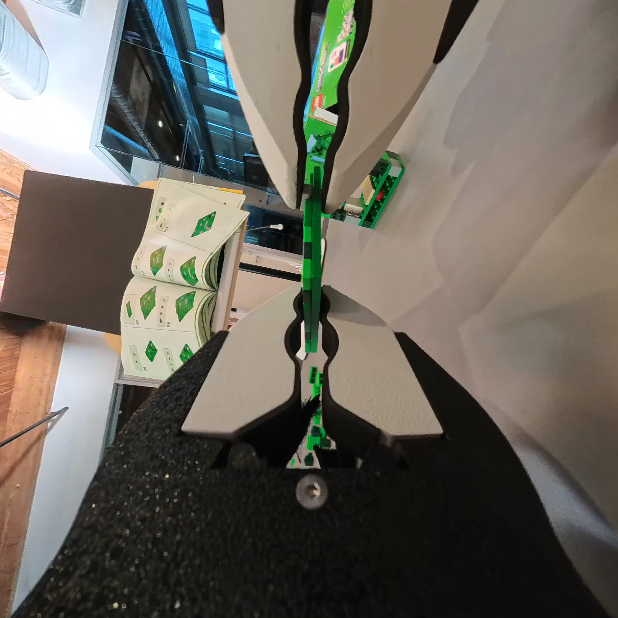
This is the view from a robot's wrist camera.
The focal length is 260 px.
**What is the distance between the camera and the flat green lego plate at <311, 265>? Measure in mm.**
About 90 millimeters.

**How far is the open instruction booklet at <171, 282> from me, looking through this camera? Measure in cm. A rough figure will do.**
About 48 centimeters.

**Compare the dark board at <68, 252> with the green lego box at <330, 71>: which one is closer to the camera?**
The green lego box.

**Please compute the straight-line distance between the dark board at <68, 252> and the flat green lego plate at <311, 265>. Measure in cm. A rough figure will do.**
About 64 centimeters.

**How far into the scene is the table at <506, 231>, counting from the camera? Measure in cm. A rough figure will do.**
About 12 centimeters.

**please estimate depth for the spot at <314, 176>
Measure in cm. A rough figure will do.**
About 11 centimeters.

